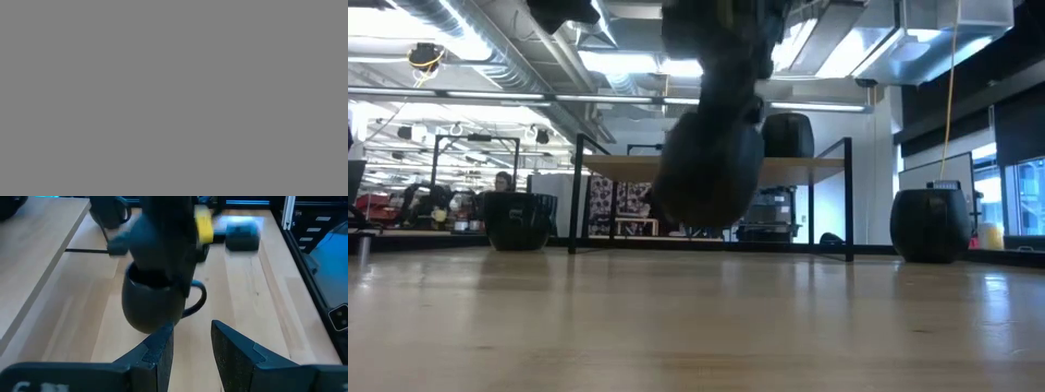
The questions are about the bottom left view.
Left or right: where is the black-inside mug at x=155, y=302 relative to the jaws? Left.
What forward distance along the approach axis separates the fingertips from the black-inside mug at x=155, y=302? ~12.6 centimetres.
